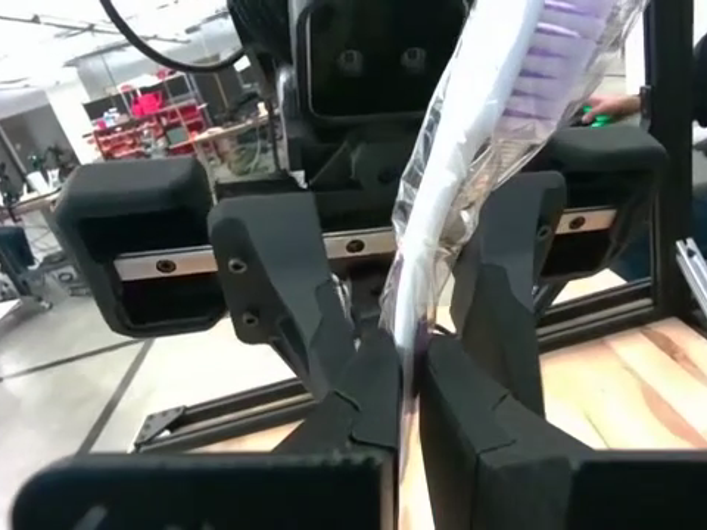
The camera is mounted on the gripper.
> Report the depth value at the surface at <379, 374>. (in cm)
That's 8.2 centimetres.
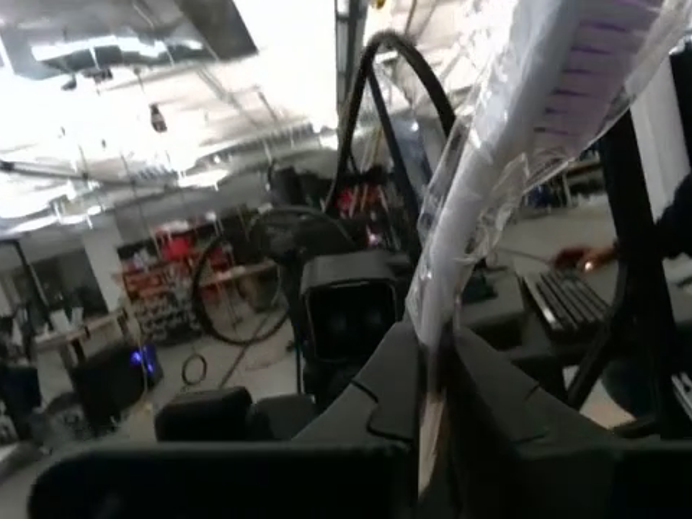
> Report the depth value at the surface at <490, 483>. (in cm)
That's 6.6 centimetres.
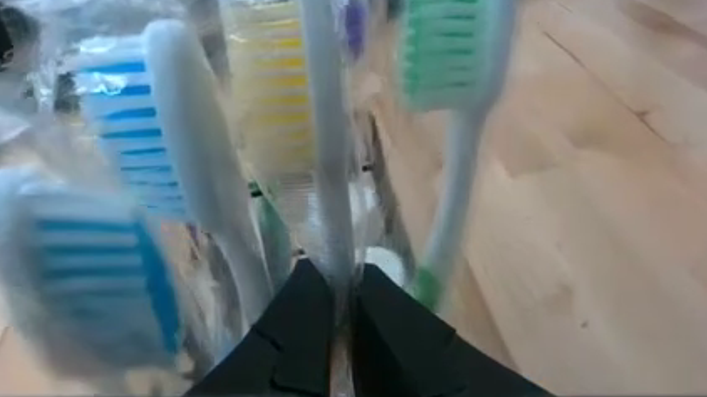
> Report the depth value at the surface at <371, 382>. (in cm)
That's 8.1 centimetres.
